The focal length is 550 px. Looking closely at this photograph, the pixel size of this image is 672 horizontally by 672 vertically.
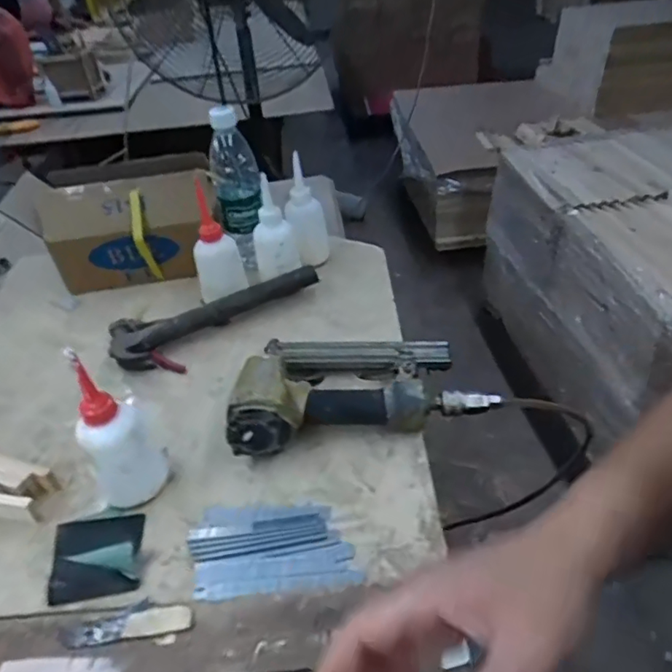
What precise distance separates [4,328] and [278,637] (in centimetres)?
59.4

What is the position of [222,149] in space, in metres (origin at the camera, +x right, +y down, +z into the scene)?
(-0.152, -0.250, 0.735)

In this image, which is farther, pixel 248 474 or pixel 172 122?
pixel 172 122

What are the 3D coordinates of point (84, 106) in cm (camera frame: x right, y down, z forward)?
(-77.0, -70.4, 167.3)

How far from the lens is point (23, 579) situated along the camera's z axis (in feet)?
1.521

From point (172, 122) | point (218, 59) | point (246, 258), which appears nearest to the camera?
point (246, 258)

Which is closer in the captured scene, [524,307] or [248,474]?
[248,474]

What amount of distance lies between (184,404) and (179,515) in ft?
0.479

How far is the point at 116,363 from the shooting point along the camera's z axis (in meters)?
0.642

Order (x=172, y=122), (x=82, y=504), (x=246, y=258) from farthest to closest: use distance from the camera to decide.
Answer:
1. (x=172, y=122)
2. (x=246, y=258)
3. (x=82, y=504)

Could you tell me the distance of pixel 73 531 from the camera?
49.4cm

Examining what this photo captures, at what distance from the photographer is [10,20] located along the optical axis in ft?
5.339

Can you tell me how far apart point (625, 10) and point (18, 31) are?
6.307 ft

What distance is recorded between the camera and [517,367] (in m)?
1.531

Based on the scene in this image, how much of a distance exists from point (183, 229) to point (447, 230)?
126.7 centimetres

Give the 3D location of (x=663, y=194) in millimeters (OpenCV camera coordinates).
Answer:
(703, -303, 1174)

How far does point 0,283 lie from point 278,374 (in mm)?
541

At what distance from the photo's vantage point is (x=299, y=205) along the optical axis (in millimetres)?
766

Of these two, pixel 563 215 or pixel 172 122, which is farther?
pixel 172 122

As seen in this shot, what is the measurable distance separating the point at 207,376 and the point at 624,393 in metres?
0.792

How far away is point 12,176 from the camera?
241.9cm

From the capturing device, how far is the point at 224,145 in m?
0.730

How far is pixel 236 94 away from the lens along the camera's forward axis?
1478 millimetres
